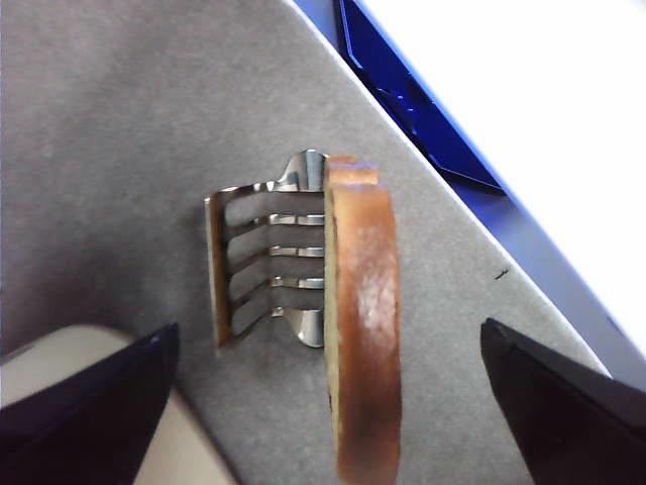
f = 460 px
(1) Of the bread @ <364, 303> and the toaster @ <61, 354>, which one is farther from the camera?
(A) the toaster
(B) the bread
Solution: (A) the toaster
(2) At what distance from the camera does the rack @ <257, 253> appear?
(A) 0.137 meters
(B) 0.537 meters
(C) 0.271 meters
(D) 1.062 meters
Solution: (C) 0.271 meters
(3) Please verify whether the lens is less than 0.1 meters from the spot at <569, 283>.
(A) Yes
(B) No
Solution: (B) No
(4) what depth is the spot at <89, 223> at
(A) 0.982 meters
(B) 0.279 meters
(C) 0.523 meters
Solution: (B) 0.279 meters
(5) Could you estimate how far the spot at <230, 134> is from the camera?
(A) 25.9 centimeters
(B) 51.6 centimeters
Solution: (A) 25.9 centimeters
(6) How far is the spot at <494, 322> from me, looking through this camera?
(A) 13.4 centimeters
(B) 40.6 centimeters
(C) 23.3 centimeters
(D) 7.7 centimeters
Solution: (A) 13.4 centimeters
